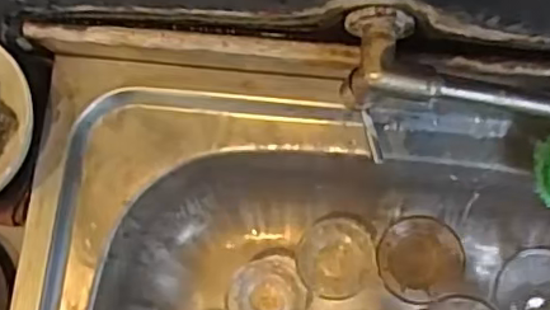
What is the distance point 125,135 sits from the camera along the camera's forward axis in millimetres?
590

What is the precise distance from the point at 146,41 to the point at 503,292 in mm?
350

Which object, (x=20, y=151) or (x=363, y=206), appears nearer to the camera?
(x=20, y=151)

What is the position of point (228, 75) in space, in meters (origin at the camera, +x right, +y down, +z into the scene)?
(-0.038, -0.064, 0.577)

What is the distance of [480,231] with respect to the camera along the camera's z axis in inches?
26.44

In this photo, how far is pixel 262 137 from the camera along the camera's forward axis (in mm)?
584

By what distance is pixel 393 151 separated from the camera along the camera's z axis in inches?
22.73

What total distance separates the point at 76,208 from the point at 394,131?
0.26 meters

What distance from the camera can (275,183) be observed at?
689 millimetres

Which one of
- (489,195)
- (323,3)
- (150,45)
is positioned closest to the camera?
(323,3)

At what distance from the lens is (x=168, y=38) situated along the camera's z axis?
1.728 feet

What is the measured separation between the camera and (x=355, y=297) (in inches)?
26.43

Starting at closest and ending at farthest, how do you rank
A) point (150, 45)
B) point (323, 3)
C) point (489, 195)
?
point (323, 3) → point (150, 45) → point (489, 195)

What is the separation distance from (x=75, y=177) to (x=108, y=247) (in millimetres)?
62

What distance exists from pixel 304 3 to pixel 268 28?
0.150 feet

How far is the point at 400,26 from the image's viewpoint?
0.48m

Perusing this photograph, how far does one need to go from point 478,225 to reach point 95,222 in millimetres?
346

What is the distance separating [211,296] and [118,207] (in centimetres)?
15.5

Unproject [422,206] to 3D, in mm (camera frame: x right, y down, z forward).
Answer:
(139, 49, 676)

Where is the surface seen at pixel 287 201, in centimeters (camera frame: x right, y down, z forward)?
(1.2, 4.5, 69.2)

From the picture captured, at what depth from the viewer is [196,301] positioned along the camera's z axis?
0.68 metres

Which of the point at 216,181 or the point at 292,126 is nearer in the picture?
the point at 292,126

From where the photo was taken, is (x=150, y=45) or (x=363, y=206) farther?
(x=363, y=206)
